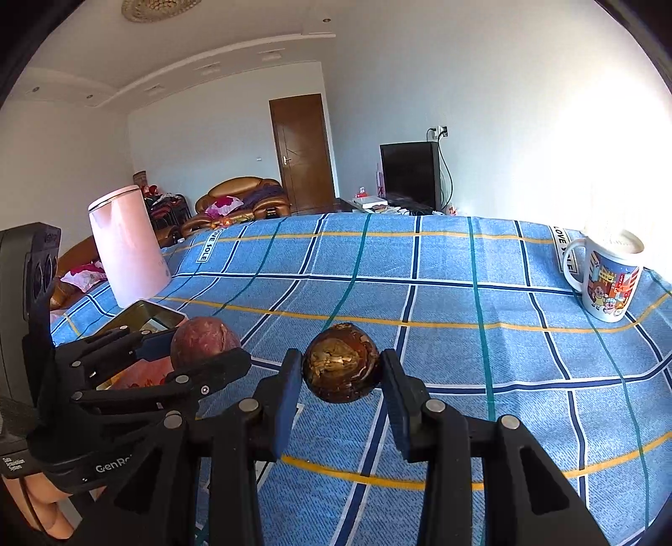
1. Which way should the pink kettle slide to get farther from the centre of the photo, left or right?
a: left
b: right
a: left
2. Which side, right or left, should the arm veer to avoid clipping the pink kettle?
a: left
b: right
b: right
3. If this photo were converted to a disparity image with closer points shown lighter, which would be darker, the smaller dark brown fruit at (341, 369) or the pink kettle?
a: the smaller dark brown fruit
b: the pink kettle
b: the pink kettle
